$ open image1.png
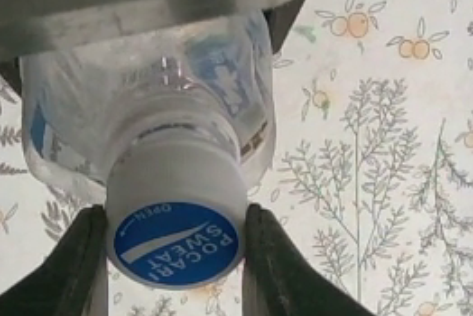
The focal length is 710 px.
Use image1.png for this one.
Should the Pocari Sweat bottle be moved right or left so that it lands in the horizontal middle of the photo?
right
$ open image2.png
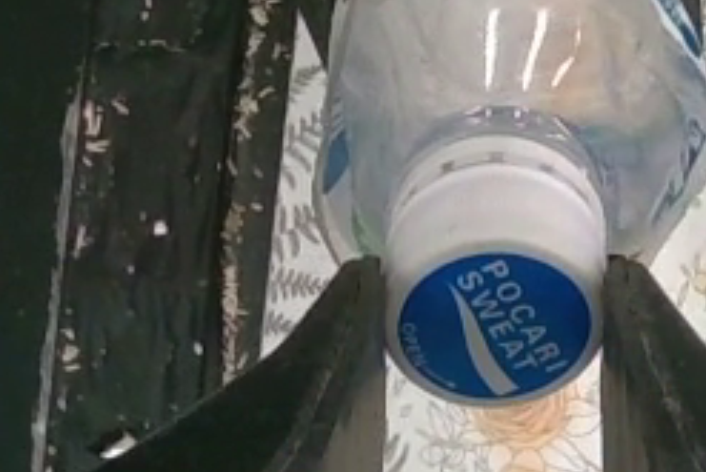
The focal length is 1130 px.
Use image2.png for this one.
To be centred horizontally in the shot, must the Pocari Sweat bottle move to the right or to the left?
left
